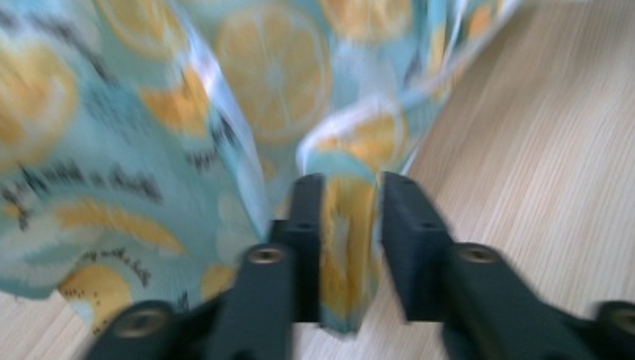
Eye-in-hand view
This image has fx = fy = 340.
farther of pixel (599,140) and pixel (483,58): pixel (483,58)
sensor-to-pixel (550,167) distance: 163 mm
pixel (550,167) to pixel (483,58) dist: 81 mm
